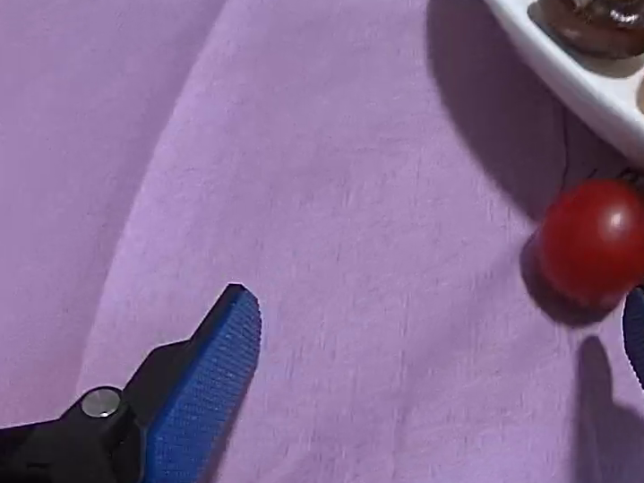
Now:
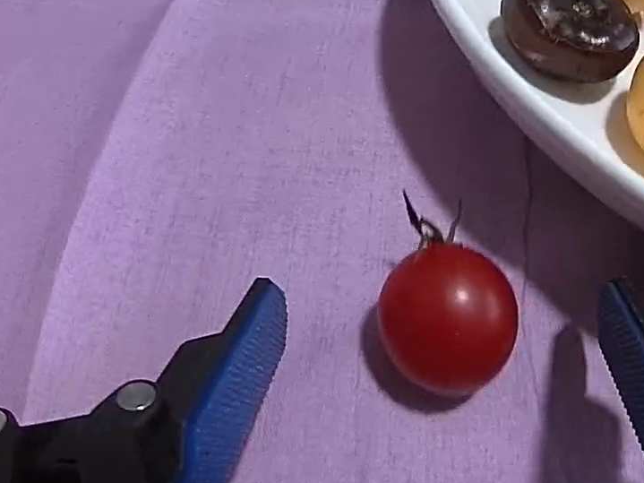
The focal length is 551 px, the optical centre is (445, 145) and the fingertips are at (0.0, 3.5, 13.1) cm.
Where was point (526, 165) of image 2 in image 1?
[563, 132]
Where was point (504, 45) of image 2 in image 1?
[542, 24]
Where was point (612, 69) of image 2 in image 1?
[641, 45]
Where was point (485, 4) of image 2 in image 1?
out of view
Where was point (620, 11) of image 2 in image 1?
out of view
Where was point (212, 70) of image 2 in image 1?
[269, 52]
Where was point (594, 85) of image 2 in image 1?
[625, 60]
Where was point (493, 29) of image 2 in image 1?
[532, 10]
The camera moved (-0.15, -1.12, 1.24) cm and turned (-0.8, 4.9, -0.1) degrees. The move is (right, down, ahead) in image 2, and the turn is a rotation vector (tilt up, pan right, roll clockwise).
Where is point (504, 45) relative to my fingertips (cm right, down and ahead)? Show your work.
Same point in image 1: (542, 24)
Lens distortion: small
With the camera's turn undone = (542, 24) rotated by (0.8, -4.9, 0.1) degrees = (494, 17)
Parallax in y = 17 - 45 = -28 px
Pixels from centre = 17 - 145 = -128 px
Depth = (focal length * move down - pixels from centre * move ahead) / parallax = (551 * (-1.12) - (-128) * 1.24) / (-28) = (-617.12 - (-158.72)) / (-28) = -458.4 / (-28) = 16.4 cm
Right of the camera = (x - centre x) * depth / focal length = (504 - 445) * 16.4 / 551 = 1.8 cm
Down from the camera = (y - centre y) * depth / focal length = (45 - 145) * 16.4 / 551 = -3.0 cm
From the fingertips = (right, down, depth) - fingertips = (1.8, -3.0, 16.4) - (0.0, 3.5, 13.1) = (1.8, -6.5, 3.3) cm
Would closing now pinch that exact spot? no
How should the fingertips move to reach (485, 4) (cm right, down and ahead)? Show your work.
Same point in image 1: out of view, so can't triangulate
Depth ≈ 18.0 cm
Right of the camera = (x - centre x) * depth / focal length = (485 - 445) * 18.0 / 551 = 1.3 cm
Down from the camera = (y - centre y) * depth / focal length = (4 - 145) * 18.0 / 551 = -4.6 cm
From the fingertips = (right, down, depth) - fingertips = (1.3, -4.6, 18.0) - (0.0, 3.5, 13.1) = (1.3, -8.1, 4.9) cm
Would closing now pinch that exact spot? no
